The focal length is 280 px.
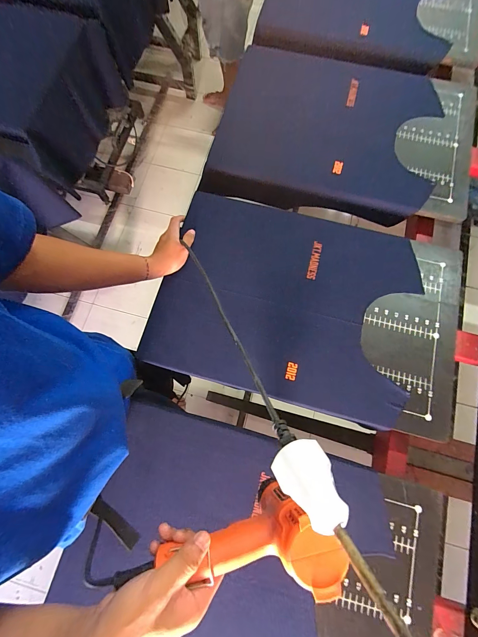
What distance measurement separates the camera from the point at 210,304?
0.581 meters

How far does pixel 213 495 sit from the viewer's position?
485mm

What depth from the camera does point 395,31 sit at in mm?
881

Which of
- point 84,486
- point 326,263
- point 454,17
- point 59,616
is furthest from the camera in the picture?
point 454,17

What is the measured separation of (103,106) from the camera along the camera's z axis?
105.2cm

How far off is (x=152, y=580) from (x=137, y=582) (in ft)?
0.045

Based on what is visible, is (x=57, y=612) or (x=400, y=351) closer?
(x=57, y=612)

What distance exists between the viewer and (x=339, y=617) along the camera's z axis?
437 millimetres

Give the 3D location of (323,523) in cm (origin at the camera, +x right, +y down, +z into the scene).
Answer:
(6.4, 15.5, 21.0)

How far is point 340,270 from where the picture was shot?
0.606m

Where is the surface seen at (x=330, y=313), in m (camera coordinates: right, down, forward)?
(0.185, -0.010, 0.572)

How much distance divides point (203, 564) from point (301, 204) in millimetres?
731

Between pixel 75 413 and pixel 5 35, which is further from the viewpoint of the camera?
pixel 5 35

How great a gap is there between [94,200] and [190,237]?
1.441 m

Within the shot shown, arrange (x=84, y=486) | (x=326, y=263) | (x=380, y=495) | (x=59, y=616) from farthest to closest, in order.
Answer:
(x=326, y=263) → (x=380, y=495) → (x=84, y=486) → (x=59, y=616)

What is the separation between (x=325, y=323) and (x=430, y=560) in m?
0.430

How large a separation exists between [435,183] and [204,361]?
0.669 metres

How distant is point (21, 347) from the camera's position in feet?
0.827

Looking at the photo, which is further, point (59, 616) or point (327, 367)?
point (327, 367)

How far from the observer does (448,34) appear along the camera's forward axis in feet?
2.650

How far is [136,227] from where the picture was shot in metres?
1.697

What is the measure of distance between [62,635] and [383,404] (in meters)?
0.525

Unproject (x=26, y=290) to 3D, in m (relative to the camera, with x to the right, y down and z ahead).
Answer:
(-0.313, -0.041, 0.408)
